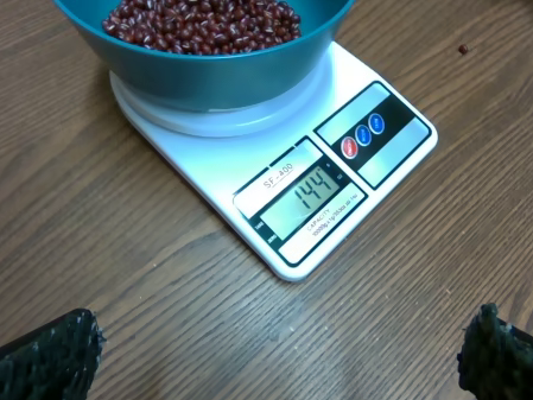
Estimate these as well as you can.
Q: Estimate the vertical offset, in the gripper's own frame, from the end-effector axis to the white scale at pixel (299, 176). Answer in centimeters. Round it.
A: Down: 2 centimeters
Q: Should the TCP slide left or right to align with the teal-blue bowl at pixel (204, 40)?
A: Left
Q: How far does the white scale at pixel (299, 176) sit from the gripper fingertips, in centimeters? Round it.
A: 15 centimeters
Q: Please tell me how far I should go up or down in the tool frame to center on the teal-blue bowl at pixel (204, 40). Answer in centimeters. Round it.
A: Up: 5 centimeters
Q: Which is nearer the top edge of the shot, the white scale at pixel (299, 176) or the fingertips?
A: The white scale at pixel (299, 176)
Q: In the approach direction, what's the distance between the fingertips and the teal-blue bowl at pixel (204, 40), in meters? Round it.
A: 0.17 meters
